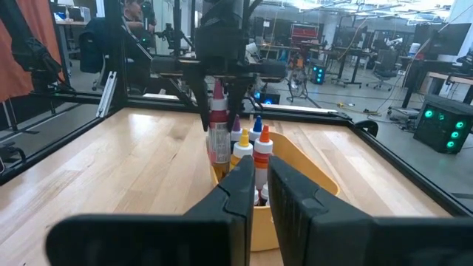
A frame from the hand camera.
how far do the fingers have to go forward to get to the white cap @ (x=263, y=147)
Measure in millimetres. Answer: 209 millimetres
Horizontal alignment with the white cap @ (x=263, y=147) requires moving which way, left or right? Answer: Right
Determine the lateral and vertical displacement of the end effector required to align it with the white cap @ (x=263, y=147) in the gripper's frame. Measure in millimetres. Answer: 27 millimetres to the right, then 81 millimetres down
